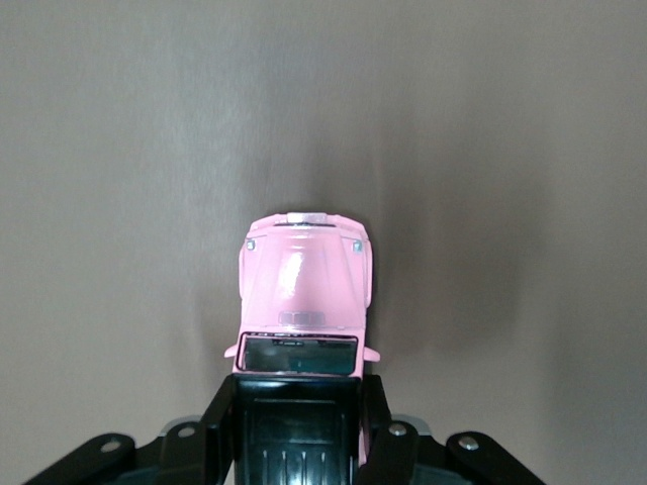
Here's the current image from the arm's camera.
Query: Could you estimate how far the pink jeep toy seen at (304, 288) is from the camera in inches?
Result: 5.5
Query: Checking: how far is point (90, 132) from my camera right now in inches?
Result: 6.4
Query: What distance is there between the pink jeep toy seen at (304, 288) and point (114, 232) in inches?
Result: 3.5
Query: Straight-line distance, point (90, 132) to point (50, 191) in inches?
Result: 1.2
